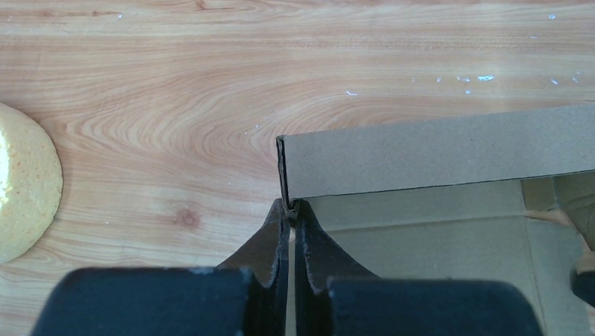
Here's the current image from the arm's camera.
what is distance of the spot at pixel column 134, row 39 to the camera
219 mm.
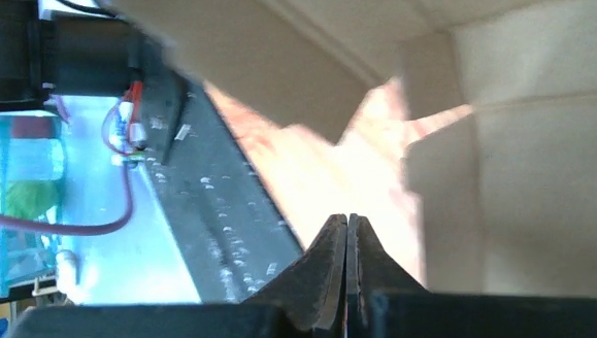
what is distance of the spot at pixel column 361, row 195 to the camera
177 mm.
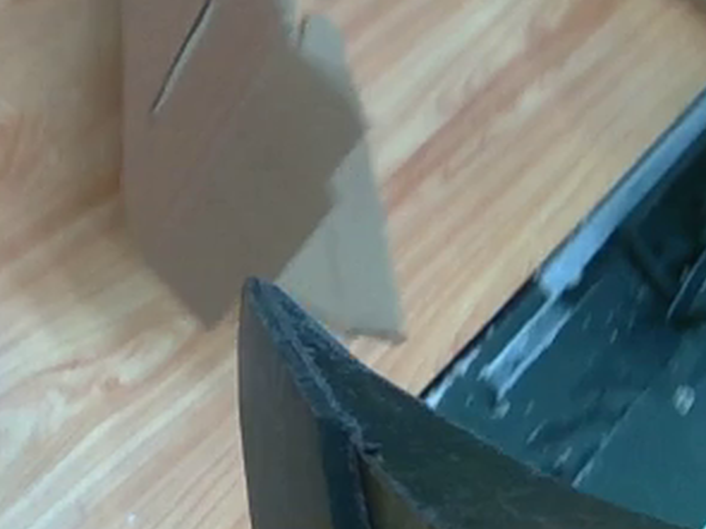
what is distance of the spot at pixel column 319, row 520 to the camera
87 mm.
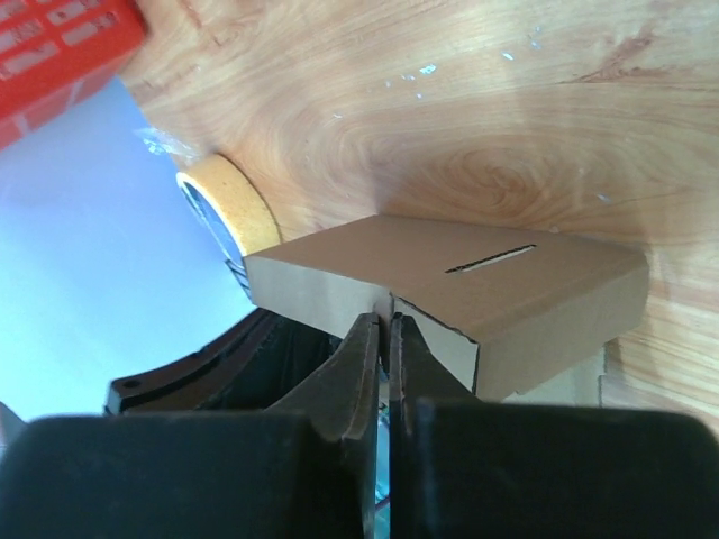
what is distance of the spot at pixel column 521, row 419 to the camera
33 mm.
